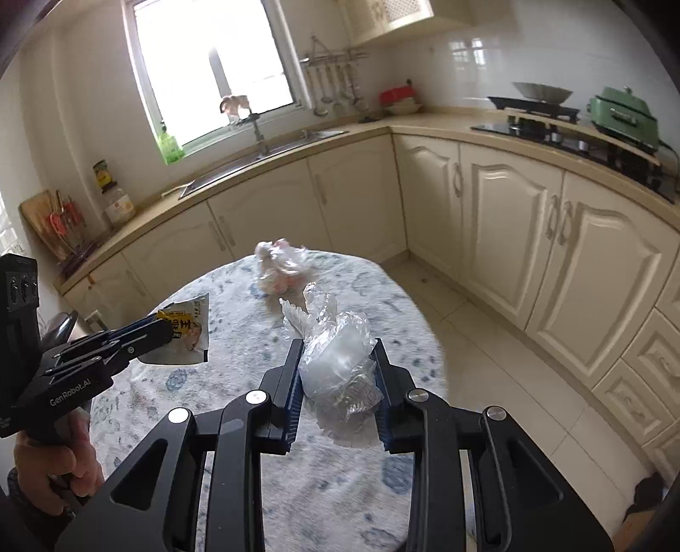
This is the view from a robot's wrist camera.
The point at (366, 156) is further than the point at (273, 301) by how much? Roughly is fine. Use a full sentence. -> The depth offset of the point at (366, 156) relative to the point at (273, 301) is 654 millimeters.
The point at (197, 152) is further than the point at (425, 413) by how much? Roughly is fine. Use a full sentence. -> The depth offset of the point at (197, 152) relative to the point at (425, 413) is 1086 millimeters.
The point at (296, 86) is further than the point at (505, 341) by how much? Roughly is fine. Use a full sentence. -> The depth offset of the point at (296, 86) relative to the point at (505, 341) is 355 millimeters.
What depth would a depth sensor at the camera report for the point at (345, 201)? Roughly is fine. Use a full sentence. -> The camera sees the point at (345, 201) at a depth of 1092 millimeters.
